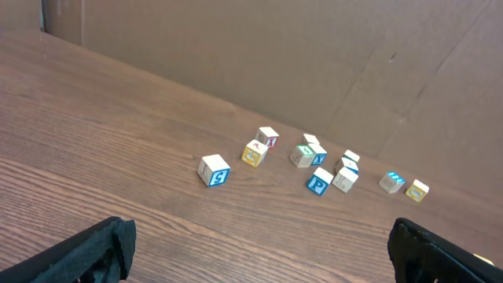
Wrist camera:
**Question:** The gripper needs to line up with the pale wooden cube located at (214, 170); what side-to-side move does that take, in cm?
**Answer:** Left 5.0 centimetres.

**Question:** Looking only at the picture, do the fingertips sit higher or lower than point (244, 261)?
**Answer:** Higher.

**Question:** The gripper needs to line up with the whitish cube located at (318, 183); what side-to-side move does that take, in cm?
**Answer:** Right 11.0 centimetres.

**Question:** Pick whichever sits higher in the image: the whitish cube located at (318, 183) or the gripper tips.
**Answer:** The whitish cube located at (318, 183).

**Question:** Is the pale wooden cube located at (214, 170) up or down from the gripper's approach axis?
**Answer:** Down.

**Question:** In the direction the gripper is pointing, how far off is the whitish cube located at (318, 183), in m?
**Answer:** About 0.279 metres.

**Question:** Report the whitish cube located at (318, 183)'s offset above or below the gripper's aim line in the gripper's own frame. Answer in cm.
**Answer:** Down 17.5 centimetres.

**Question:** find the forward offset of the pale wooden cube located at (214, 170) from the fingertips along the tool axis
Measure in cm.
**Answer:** About 21.9 centimetres.

